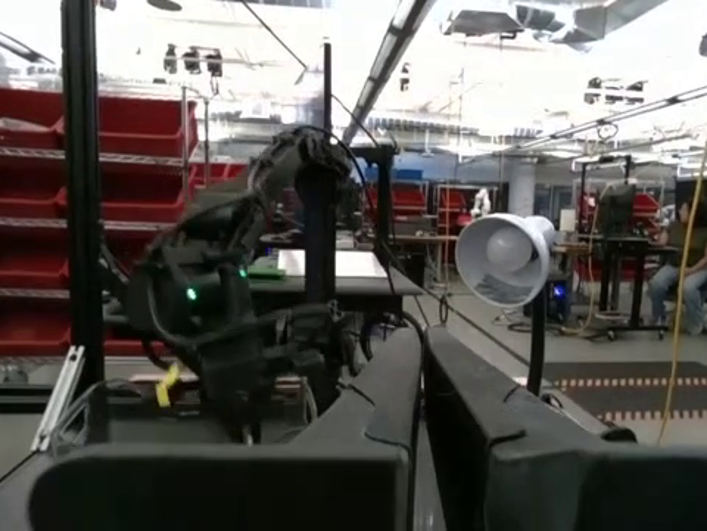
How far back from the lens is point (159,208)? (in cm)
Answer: About 278.8 centimetres.
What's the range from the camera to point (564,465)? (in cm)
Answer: About 4.2 centimetres.
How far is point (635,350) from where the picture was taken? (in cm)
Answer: About 459.0 centimetres.
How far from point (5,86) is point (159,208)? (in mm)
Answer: About 954 millimetres.
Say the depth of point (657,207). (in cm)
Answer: About 518.2 centimetres.
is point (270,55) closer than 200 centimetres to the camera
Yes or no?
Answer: No.
